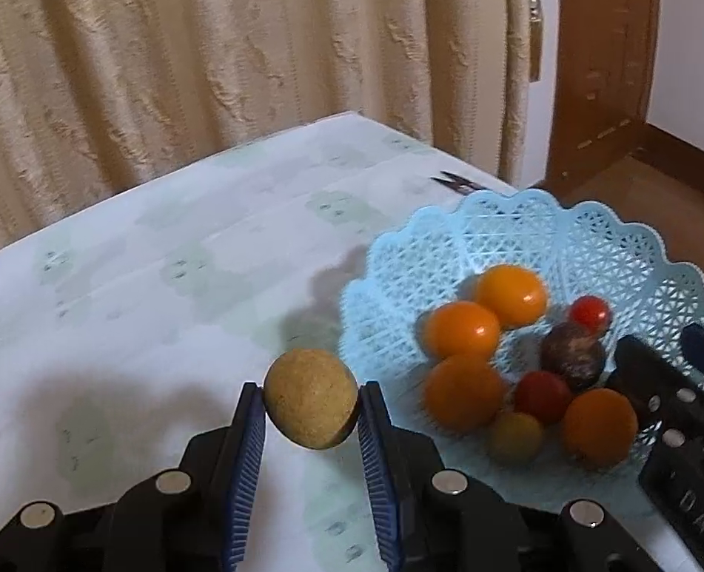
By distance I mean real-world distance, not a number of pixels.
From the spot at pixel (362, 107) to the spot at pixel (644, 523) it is 30 inches.
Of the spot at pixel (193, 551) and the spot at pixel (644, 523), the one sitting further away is the spot at pixel (644, 523).
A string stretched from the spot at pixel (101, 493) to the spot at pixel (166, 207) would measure 11 inches.
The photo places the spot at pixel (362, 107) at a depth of 31 inches.
